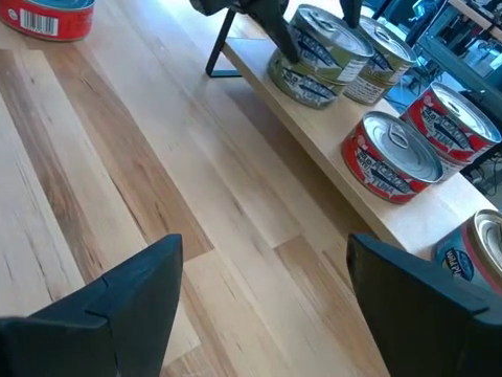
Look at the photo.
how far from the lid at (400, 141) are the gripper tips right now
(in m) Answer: About 0.248 m straight-line.
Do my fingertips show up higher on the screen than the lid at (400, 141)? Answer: Nope.
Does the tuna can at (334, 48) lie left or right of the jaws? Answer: The answer is right.
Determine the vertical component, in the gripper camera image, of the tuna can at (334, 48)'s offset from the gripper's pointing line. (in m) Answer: 0.066 m up in the wrist view.
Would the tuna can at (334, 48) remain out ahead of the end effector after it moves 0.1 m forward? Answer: yep
